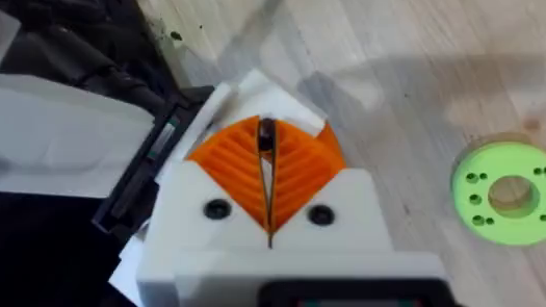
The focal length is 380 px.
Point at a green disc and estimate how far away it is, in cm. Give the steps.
Pixel: (519, 227)
Opposite edges: (513, 142), (513, 245)
Span in pixels = 245 - 142 = 103 px
Real span ~ 8.9 cm
Depth = focal length * real span / span in pixels = 380 * 8.9 / 103 = 32.8 cm
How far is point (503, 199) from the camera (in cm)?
34.2
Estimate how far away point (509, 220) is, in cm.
32.6
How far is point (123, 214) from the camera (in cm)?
22.7
